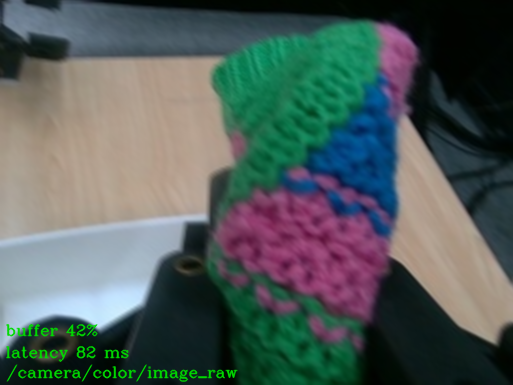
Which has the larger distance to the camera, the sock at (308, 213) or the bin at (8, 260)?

The bin is further.

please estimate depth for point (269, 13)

It's 176.1 cm away.

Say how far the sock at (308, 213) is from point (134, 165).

Roughly 40.3 cm in a straight line.

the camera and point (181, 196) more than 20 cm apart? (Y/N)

Y

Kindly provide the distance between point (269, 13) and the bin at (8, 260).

The distance is about 171.3 cm.

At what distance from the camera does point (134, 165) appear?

Maybe 44.1 cm.

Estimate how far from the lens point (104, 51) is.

Close to 136.9 cm.

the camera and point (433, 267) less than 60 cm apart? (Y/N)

Y

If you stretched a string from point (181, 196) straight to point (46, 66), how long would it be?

Somewhere around 24.5 cm.

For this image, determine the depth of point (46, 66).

I'd estimate 48.0 cm.

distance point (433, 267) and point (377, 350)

Roughly 45.8 cm in a straight line.

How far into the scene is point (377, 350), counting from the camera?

6.5 cm.

